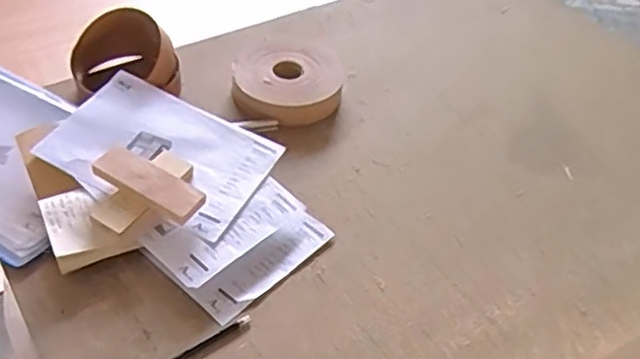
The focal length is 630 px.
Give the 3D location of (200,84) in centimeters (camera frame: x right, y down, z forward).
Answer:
(-20.6, -16.4, 107.5)

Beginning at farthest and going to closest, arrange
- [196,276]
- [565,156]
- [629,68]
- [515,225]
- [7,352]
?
[7,352], [629,68], [565,156], [515,225], [196,276]

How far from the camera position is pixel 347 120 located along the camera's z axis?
1044 mm

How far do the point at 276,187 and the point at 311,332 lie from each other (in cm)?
22.4

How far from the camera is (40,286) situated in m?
0.753

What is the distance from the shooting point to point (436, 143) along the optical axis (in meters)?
1.042

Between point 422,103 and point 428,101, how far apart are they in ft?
0.045

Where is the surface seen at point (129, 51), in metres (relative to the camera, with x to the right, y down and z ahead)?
(-0.331, -0.222, 1.083)

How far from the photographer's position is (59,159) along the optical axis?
0.843 metres

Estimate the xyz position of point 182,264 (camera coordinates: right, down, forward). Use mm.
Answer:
(-172, 107, 774)

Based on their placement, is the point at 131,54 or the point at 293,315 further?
the point at 131,54

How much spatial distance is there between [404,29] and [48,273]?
2.725ft

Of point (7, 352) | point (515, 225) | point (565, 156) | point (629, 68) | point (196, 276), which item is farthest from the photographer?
point (7, 352)

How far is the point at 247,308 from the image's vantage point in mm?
767

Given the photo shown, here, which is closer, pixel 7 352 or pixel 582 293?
pixel 582 293

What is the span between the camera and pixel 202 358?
0.710 m

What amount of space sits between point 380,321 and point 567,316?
24.3 centimetres

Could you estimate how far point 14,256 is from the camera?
0.785m

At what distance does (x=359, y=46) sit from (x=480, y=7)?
1.100 feet

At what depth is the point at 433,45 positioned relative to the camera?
1230 millimetres

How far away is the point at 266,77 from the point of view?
104.8 cm

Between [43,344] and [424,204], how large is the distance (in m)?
0.552

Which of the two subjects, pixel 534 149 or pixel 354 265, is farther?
pixel 534 149
